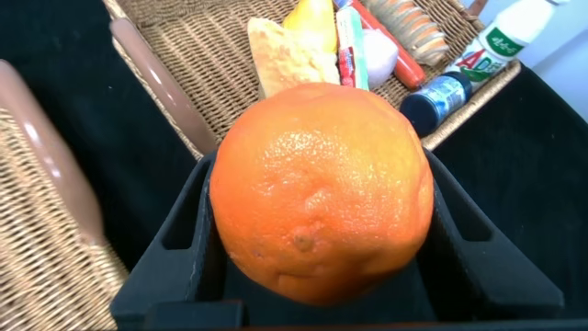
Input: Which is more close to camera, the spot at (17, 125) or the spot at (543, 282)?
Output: The spot at (543, 282).
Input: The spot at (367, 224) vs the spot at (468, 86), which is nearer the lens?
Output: The spot at (367, 224).
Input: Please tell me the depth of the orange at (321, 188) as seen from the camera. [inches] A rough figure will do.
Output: About 3 inches.
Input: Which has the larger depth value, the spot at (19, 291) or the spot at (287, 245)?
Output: The spot at (19, 291).
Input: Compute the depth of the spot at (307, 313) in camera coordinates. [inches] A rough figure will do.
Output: About 10 inches.
